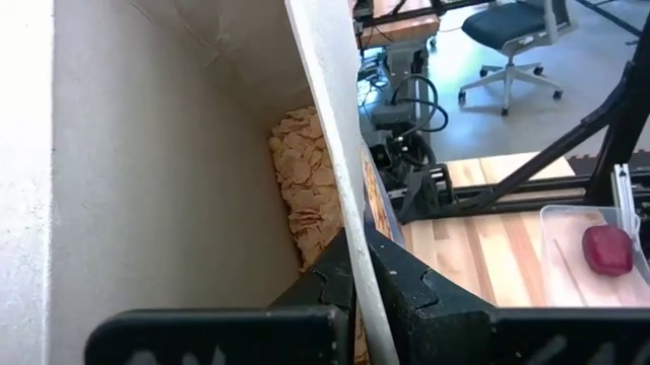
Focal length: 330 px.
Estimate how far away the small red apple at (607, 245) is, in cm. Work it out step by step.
Actual size ≈ 8.2 cm
Endpoints: (607, 225), (607, 275)
Size in the image = 275 − 225 = 50 px
Distance = focal length × actual size / size in the image = 330 × 8.2 / 50 = 54.1 cm
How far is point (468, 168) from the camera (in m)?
0.81
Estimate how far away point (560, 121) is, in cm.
210.0
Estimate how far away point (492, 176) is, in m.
0.77
